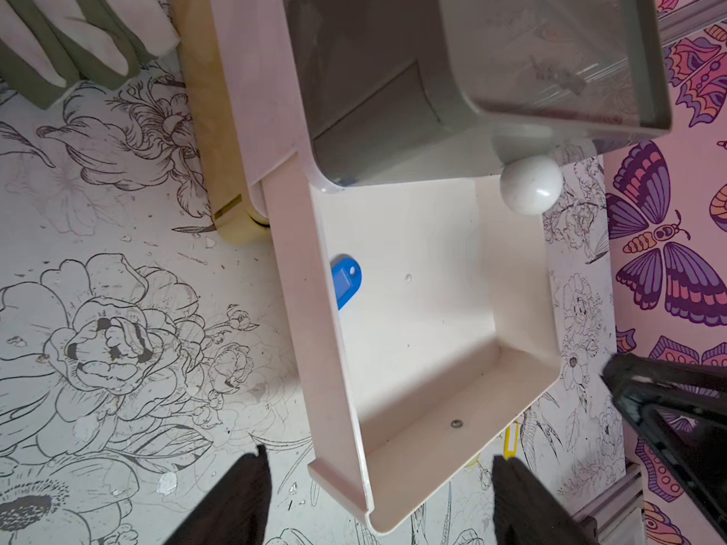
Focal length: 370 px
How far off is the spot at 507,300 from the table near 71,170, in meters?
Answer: It comes to 0.305 meters.
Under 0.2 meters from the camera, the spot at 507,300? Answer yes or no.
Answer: no
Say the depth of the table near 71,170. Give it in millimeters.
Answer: 223 millimeters from the camera.
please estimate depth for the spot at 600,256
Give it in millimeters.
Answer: 630 millimeters from the camera.
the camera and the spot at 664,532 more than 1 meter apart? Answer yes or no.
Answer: no
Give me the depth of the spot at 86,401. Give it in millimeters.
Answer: Estimated at 219 millimeters.
